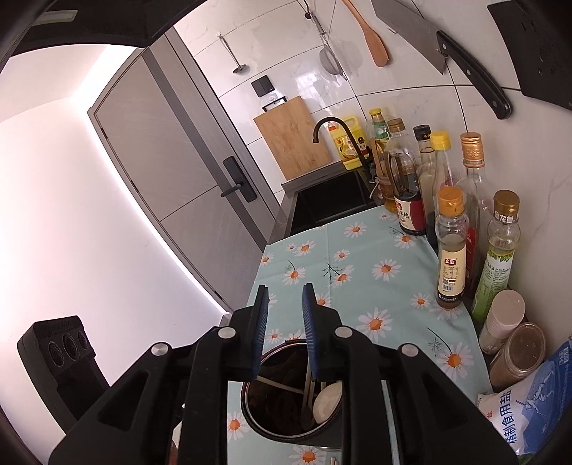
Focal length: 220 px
Which sits closer to the camera, pixel column 310, row 235 or the white spoon at column 327, row 399, in this frame? Format: JSON
Answer:
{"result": "white spoon at column 327, row 399"}
Give me the direct distance from the white spoon at column 327, row 399 to pixel column 450, row 279. Use cm. Format: JSON
Answer:
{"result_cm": 24.0}
What's the camera depth reading for the thin dark handle at column 309, row 390? Use cm. Format: JSON
Answer:
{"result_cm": 20.0}
How far is pixel column 141, row 214 from me, looking through this camera? Use cm. Format: JSON
Answer:
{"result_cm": 138.9}
Can you tell if pixel column 135, row 128 is closer to the camera than pixel column 450, row 279? Format: JSON
Answer:
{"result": false}
Depth to pixel column 454, row 286, please. Use cm. Format: JSON
Answer:
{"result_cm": 24.3}
Order pixel column 116, row 236 and pixel column 289, row 262 by distance to the camera: which is closest? Format: JSON
Answer:
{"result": "pixel column 289, row 262"}
